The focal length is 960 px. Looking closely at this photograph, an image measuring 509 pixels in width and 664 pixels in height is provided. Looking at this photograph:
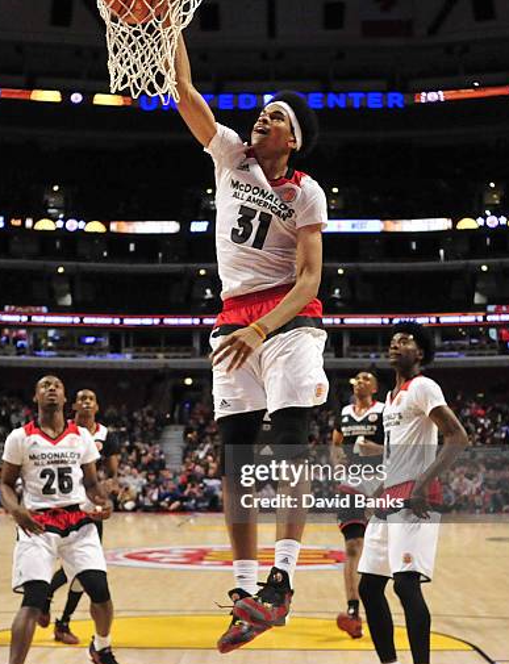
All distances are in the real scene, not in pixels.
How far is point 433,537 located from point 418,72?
4384 cm

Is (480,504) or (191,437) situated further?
(191,437)

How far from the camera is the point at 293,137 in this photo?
4.71 meters

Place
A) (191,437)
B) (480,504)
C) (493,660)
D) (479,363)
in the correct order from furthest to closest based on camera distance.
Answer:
(479,363), (191,437), (480,504), (493,660)

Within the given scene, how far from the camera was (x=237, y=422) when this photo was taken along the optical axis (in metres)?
4.47

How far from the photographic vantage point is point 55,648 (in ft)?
28.2

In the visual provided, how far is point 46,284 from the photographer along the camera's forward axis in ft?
152

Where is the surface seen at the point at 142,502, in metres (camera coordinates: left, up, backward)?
(3.22, -4.92, -27.64)

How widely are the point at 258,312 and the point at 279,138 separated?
0.85 metres

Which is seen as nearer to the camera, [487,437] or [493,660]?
[493,660]

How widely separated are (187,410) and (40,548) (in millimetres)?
37047

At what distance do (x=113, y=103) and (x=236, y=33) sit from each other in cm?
656

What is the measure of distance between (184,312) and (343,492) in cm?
3568

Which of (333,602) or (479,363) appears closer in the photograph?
(333,602)

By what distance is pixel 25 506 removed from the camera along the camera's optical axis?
7198 mm

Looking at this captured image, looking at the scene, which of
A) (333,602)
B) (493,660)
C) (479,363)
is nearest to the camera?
(493,660)

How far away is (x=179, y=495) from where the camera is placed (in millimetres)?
27387

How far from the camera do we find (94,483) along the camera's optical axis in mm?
7544

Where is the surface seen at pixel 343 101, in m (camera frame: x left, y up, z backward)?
(-4.22, 10.87, -45.84)

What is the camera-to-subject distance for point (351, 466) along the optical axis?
1017 cm

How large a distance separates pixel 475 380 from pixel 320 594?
112 feet

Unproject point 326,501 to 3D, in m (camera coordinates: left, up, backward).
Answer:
(-1.33, -3.12, -17.71)

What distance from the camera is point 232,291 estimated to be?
4.64 m
